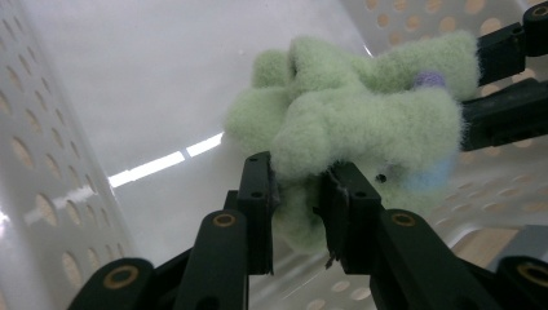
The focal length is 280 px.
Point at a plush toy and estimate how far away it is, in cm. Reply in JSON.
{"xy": [335, 106], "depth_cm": 8.2}
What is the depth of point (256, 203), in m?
0.070
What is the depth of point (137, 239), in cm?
12.9
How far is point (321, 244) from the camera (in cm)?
9.9
